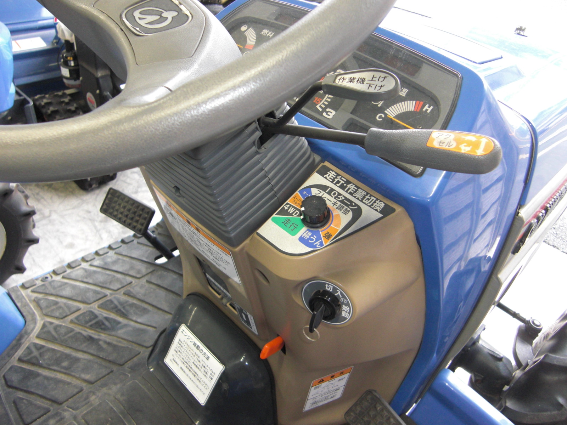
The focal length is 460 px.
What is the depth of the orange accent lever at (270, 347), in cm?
61.0
